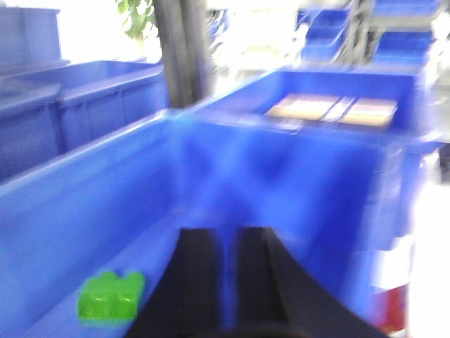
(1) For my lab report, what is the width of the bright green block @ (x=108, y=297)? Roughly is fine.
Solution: ~7 centimetres
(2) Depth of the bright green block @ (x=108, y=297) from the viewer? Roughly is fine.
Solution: ~38 centimetres
